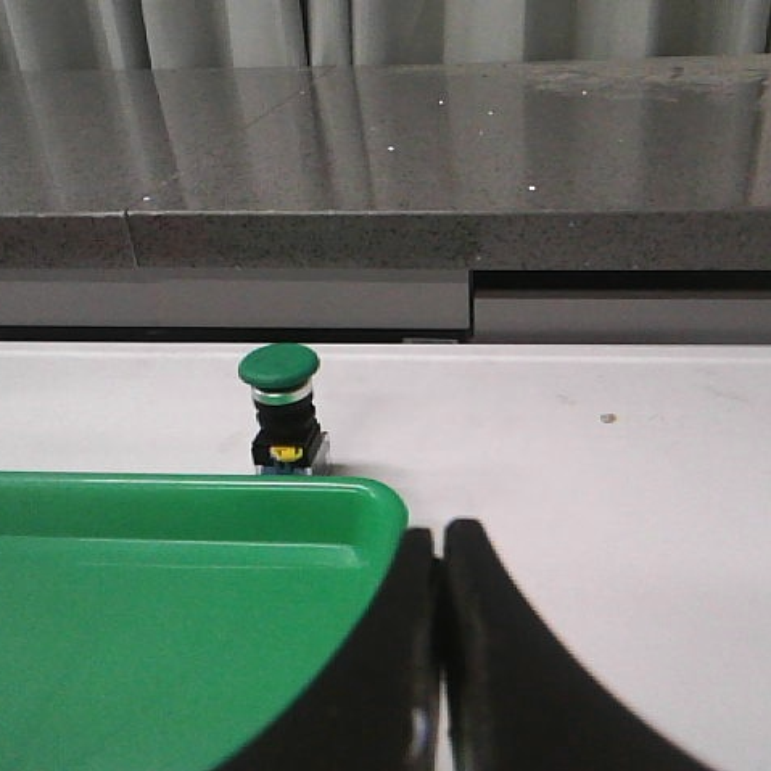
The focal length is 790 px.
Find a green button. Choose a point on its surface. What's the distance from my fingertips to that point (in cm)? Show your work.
Where the fingertips would meet: pixel (454, 585), depth ≈ 11.7 cm
Green button: pixel (280, 366), depth ≈ 37.6 cm
Forward = object depth - fingertip depth = 37.6 - 11.7 = 25.9 cm
Right of the fingertips ≈ -7.6 cm
Down from the fingertips ≈ -3.3 cm
Straight-line distance = sqrt(forward^2 + right^2 + down^2) = sqrt(25.9^2 + (-7.6)^2 + (-3.3)^2) = 27.2 cm
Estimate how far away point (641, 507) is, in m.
0.395
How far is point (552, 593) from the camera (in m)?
0.346
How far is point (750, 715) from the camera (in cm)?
29.1
